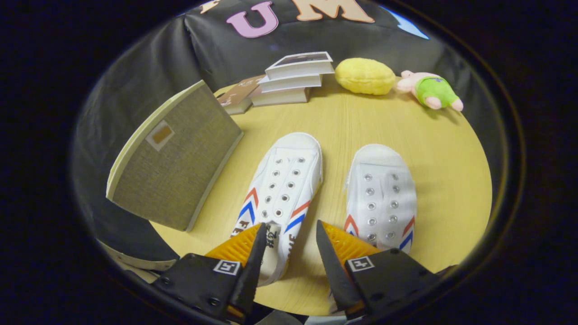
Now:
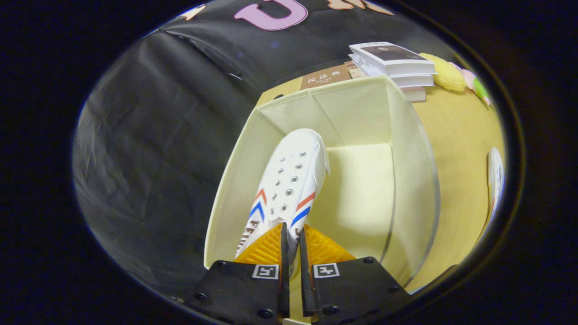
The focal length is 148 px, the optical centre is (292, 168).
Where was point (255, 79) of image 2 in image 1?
[218, 77]
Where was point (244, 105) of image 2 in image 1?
hidden
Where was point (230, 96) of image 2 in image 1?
hidden
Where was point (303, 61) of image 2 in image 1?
[259, 68]
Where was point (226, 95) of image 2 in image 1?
hidden
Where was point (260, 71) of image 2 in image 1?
[224, 70]
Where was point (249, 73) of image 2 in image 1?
[216, 71]
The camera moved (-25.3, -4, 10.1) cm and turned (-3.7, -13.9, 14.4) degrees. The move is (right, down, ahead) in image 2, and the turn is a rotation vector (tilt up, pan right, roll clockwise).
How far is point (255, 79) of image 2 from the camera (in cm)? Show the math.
In image 1: (218, 77)
Lens distortion: too large to triangulate
Depth: about 67.5 cm
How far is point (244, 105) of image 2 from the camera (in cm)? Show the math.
In image 1: hidden, so can't triangulate
Depth: about 75.0 cm
